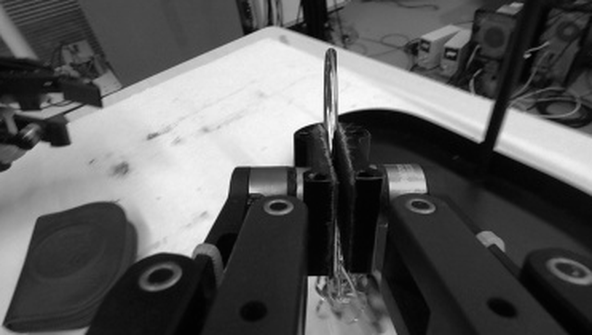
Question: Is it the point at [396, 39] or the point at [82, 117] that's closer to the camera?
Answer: The point at [82, 117], I think.

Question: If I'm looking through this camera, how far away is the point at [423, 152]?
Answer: Depth: 35.9 centimeters.

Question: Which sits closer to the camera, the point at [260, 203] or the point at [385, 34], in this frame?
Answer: The point at [260, 203] sits closer.

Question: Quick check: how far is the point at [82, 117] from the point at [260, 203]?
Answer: It comes to 60.1 centimeters.

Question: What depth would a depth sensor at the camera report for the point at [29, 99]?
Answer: It's about 33.6 centimeters away.

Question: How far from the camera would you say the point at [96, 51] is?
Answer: Close to 196.3 centimeters.

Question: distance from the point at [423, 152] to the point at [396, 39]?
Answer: My estimate is 190.5 centimeters.

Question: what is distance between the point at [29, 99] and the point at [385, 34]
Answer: I'd say 209.9 centimeters.

